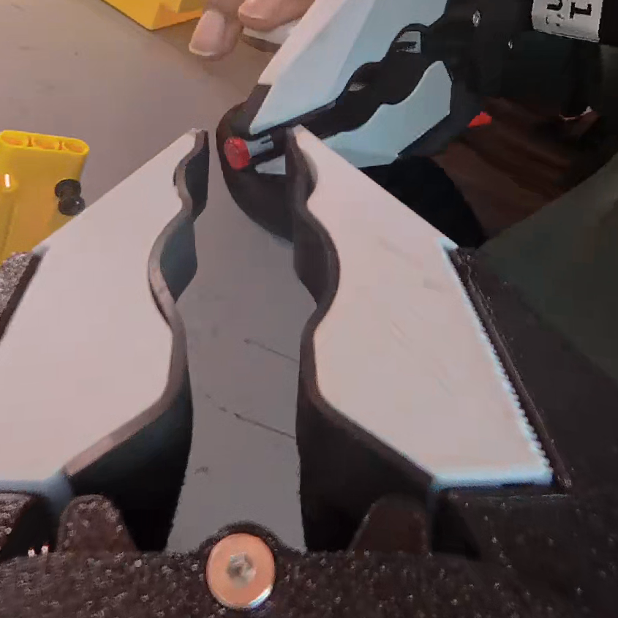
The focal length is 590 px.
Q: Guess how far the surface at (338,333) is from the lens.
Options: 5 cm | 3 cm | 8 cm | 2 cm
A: 8 cm
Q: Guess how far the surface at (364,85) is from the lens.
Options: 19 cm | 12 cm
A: 19 cm
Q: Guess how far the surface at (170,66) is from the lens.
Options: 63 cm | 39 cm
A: 39 cm
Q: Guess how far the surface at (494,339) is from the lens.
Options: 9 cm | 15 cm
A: 9 cm
